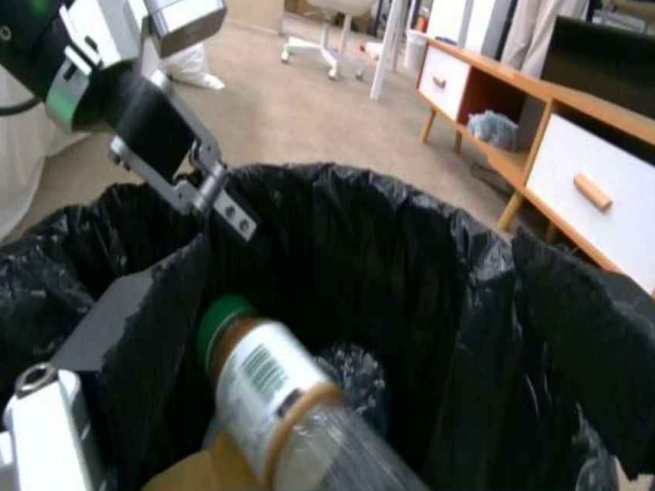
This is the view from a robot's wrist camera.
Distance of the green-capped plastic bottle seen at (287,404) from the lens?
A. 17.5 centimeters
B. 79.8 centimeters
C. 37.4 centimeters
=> A
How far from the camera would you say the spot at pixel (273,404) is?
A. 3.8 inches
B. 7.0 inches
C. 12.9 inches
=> B
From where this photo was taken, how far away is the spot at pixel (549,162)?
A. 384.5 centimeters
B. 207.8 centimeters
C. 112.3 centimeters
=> C
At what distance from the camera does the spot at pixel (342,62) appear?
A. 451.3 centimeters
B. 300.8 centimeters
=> B
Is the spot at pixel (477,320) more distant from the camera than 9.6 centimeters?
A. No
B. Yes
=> B
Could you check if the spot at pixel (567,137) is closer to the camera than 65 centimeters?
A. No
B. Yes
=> A
